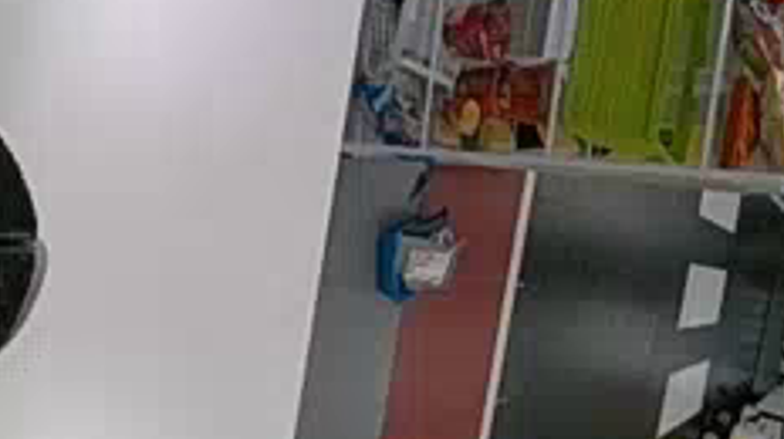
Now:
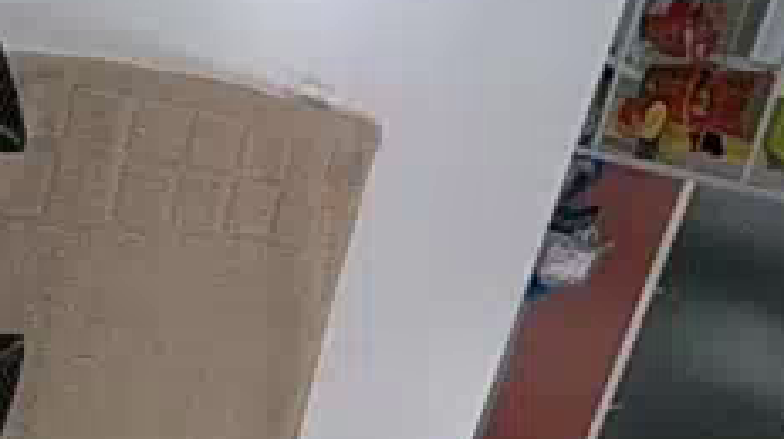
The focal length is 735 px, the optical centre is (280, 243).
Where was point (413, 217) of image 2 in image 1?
[200, 164]
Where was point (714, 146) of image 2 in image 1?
[537, 140]
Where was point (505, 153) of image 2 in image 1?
[278, 108]
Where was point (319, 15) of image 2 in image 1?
out of view
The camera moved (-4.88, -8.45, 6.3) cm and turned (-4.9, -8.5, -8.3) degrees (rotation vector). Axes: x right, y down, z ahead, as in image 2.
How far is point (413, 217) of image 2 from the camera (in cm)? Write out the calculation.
Same point in image 1: (200, 164)
Lens distortion: small
Corrected for the turn = (200, 164) rotated by (4.9, 8.5, 8.3) degrees = (326, 97)
Parallax in y = 97 - 217 = -120 px
Pixels from centre = 97 - 243 = -146 px
Depth = (focal length × move down - pixels from centre × move ahead) / parallax = (735 × (-8.45) - (-146) × 6.3) / (-120) = (-6210.75 - (-919.8)) / (-120) = -5290.95 / (-120) = 44.1 cm
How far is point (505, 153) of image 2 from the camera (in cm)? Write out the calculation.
Same point in image 1: (278, 108)
Lens distortion: small
Corrected for the turn = (278, 108) rotated by (4.9, 8.5, 8.3) degrees = (413, 49)
Parallax in y = 49 - 153 = -104 px
Pixels from centre = 49 - 243 = -194 px
Depth = (focal length × move down - pixels from centre × move ahead) / parallax = (735 × (-8.45) - (-194) × 6.3) / (-104) = (-6210.75 - (-1222.2)) / (-104) = -4988.55 / (-104) = 48.0 cm
